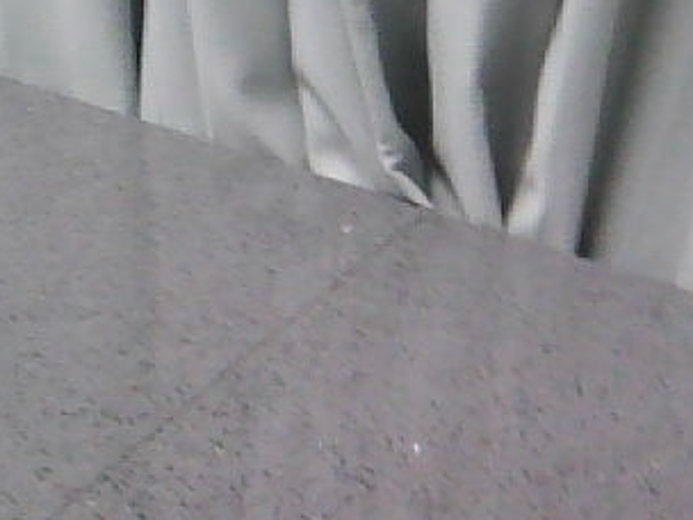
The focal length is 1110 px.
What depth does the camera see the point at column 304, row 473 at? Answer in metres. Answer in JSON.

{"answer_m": 0.420}

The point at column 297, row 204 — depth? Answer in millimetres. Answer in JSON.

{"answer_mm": 610}

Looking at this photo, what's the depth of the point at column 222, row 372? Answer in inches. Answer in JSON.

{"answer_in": 18.6}

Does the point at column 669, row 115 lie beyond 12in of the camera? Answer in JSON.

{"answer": true}

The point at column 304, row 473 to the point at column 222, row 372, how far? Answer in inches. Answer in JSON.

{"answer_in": 2.8}

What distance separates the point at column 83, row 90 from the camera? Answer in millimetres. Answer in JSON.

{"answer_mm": 710}

